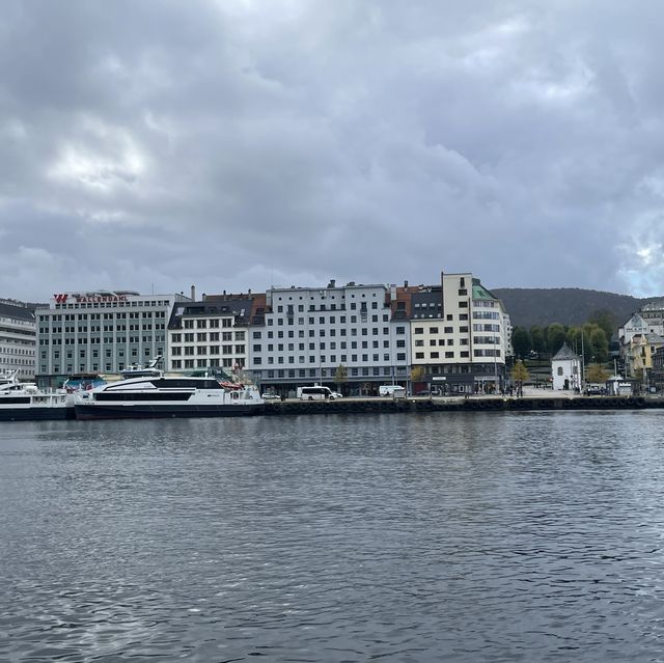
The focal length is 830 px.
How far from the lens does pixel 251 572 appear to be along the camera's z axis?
82.7 feet

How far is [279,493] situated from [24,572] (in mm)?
17063

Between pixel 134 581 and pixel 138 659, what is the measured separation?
671 cm

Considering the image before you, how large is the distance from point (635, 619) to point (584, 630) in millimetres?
1560

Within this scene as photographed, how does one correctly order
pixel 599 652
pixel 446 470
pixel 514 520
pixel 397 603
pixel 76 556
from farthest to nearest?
1. pixel 446 470
2. pixel 514 520
3. pixel 76 556
4. pixel 397 603
5. pixel 599 652

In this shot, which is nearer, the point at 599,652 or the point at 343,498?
the point at 599,652

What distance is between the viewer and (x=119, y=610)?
2155 cm

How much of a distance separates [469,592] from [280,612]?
17.2 feet

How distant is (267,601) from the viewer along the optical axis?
22.2 m

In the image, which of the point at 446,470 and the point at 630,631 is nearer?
the point at 630,631

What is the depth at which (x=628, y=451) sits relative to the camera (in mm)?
60969

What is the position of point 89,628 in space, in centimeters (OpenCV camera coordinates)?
(-585, 716, 2014)

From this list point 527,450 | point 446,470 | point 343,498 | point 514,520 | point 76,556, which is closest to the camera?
point 76,556

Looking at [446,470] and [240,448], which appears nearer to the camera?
[446,470]

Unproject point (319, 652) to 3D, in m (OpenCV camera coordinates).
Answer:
(-0.28, 7.00, 18.22)

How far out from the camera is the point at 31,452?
227ft

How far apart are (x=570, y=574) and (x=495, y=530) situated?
250 inches

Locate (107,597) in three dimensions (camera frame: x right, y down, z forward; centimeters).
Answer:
(-615, 727, 2284)

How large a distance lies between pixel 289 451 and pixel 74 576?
40783 mm

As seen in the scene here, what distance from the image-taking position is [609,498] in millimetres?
38375

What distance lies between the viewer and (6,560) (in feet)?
89.1

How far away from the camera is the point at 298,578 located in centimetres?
2434

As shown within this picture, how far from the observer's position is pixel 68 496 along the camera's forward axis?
137 ft
